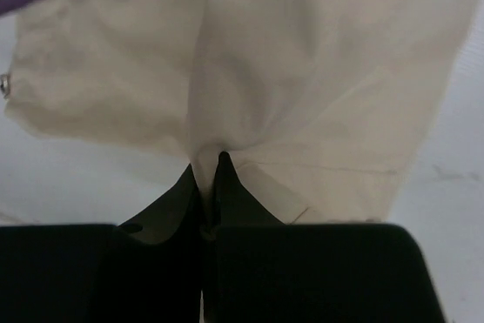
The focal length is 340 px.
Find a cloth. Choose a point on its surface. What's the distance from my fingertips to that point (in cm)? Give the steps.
Where the fingertips would meet: at (211, 162), depth ≈ 14.9 cm
Cloth: at (287, 37), depth ≈ 28.0 cm
Ahead = object depth - fingertip depth = 28.0 - 14.9 = 13.1 cm
Right of the fingertips ≈ 5.8 cm
Down from the fingertips ≈ -8.5 cm
Distance = sqrt(ahead^2 + right^2 + down^2) = sqrt(13.1^2 + 5.8^2 + (-8.5)^2) = 16.7 cm
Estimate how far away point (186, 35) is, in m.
0.304
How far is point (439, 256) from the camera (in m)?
0.340
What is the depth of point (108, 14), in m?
0.309
